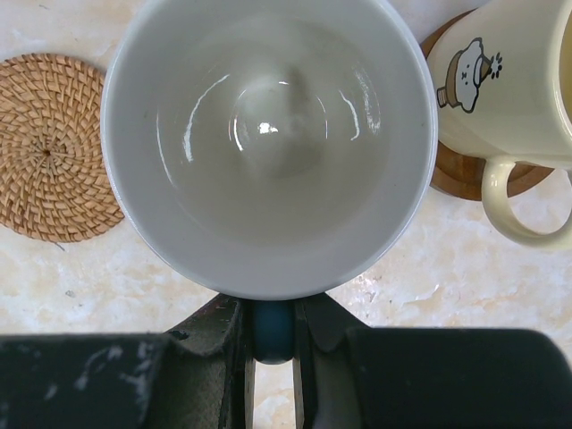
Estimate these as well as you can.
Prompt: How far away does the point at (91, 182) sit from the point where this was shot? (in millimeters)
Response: I'd estimate 203 millimeters.

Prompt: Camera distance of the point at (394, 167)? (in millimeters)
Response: Looks like 101 millimeters.

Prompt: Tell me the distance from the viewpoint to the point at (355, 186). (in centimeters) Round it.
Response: It's about 11 centimeters away.

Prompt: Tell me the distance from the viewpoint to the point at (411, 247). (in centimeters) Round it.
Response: It's roughly 23 centimeters from the lens.

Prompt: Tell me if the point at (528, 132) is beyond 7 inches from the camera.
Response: no

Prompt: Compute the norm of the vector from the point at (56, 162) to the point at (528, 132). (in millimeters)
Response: My estimate is 233 millimeters.

